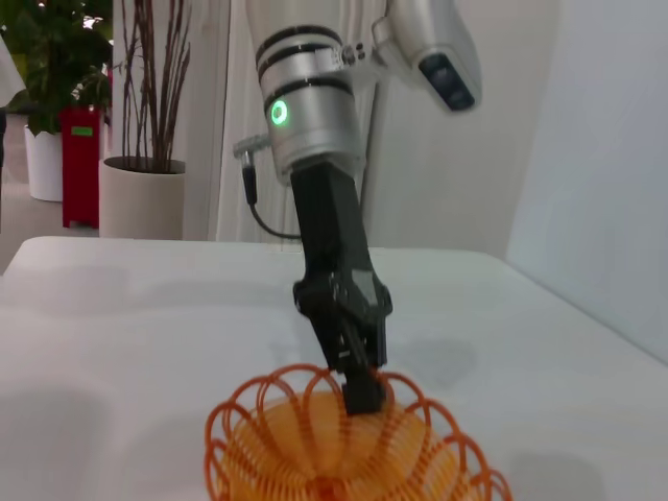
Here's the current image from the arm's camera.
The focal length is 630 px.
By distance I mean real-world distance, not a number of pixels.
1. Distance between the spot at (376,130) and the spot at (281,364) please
around 124.6 centimetres
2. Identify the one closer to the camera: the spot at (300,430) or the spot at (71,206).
the spot at (300,430)
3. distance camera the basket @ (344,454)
around 35.6 centimetres
